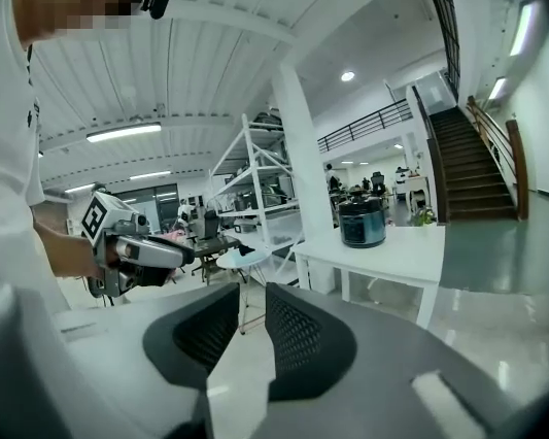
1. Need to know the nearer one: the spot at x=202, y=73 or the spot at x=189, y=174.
spot at x=202, y=73
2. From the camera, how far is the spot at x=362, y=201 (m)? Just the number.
0.77
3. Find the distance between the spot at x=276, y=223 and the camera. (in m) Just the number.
1.70
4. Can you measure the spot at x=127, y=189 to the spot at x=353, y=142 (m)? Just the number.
9.31
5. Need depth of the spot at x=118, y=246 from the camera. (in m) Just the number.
0.15
